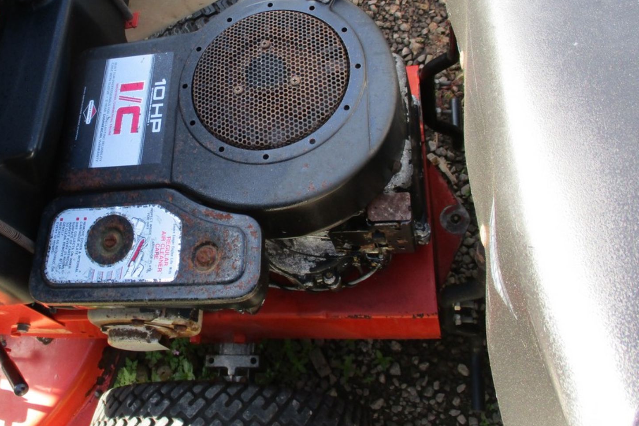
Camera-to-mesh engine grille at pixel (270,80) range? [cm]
about 118.1 cm

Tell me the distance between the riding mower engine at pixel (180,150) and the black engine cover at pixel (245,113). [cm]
about 7.5 cm

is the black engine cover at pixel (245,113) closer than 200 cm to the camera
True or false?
true

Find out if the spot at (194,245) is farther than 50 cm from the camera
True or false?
true

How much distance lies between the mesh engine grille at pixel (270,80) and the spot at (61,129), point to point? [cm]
about 23.0 cm

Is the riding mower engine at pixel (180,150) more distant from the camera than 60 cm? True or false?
true

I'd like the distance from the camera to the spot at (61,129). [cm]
about 123.7 cm

